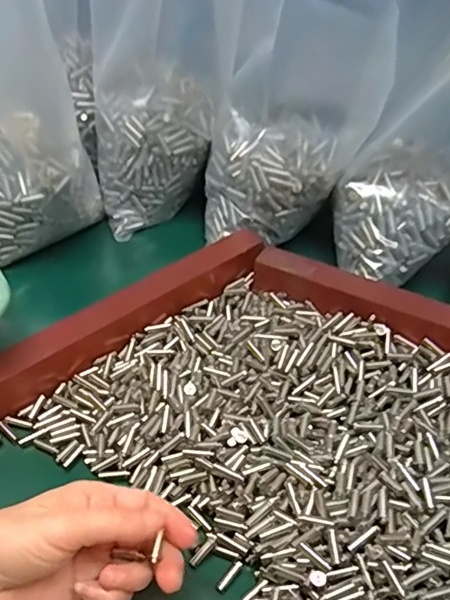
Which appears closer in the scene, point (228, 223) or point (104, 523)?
point (104, 523)

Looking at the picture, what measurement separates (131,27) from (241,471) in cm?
37.5

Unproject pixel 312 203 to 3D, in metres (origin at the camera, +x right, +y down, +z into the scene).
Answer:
(0.074, -0.077, 0.511)

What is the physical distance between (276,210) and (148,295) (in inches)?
5.82

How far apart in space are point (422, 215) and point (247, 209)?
14.5 centimetres

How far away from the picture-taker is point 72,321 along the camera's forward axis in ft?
1.32

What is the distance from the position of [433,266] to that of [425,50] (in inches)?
7.21

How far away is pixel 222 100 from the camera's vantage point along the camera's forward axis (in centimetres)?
52.0

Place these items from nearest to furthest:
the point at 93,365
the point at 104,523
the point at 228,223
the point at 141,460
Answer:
the point at 104,523, the point at 141,460, the point at 93,365, the point at 228,223

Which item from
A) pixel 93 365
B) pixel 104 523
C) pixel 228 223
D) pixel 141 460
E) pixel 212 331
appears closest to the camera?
pixel 104 523

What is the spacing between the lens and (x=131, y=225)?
56.2cm

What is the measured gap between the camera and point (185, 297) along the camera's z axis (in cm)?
46.0

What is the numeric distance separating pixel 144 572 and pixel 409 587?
14.3cm

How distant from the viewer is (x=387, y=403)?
0.39m

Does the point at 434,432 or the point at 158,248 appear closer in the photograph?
the point at 434,432

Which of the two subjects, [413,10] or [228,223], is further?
[228,223]

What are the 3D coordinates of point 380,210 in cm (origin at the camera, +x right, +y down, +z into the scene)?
(12.4, -6.6, 47.7)

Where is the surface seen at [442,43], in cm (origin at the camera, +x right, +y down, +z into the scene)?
(14.9, -16.9, 43.9)

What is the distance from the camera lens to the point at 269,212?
0.51 m

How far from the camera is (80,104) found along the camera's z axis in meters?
0.58

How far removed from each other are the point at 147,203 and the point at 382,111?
8.65 inches

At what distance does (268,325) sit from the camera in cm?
44.2

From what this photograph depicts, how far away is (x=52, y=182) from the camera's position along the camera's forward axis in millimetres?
485
